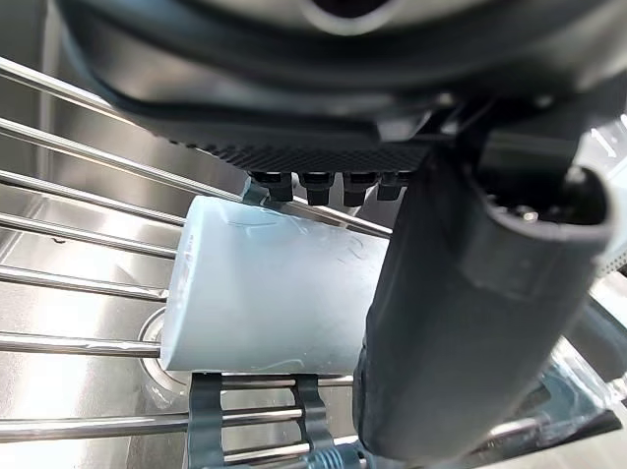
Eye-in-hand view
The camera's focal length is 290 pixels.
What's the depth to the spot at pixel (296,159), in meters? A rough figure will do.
Close to 0.07 meters.
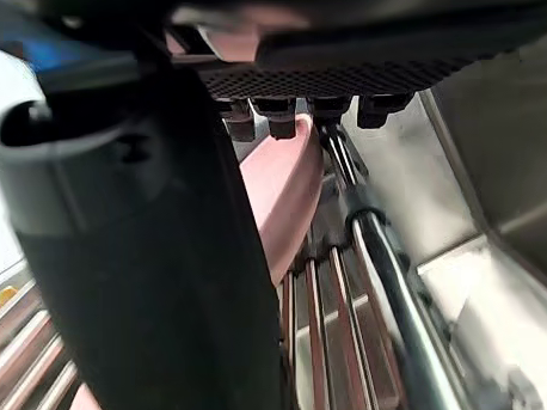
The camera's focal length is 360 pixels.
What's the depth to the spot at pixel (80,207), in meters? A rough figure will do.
Close to 0.05 meters.
